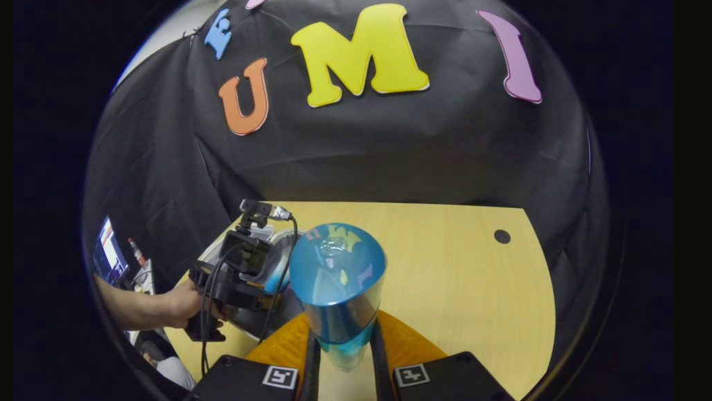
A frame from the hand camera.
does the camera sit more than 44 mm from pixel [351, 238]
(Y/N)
Y

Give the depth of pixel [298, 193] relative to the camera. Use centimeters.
89.0

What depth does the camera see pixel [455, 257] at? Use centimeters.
49.1

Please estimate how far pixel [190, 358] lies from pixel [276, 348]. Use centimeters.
54.7

